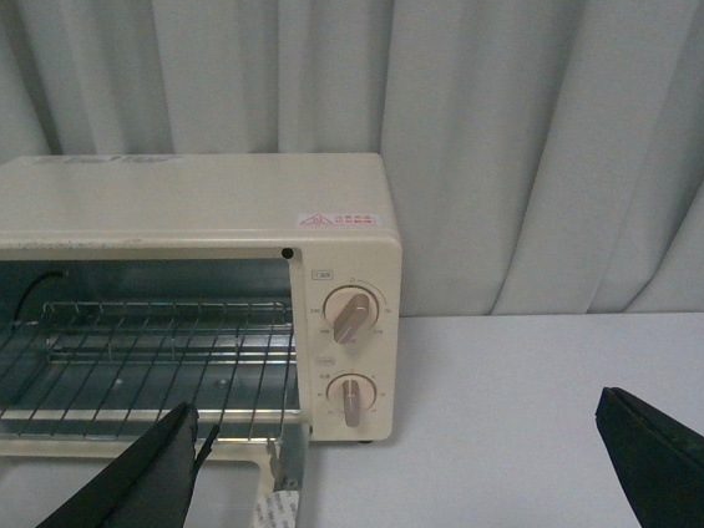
**The rack at (26, 389) within 20 cm of the fingers' ends?**
nope

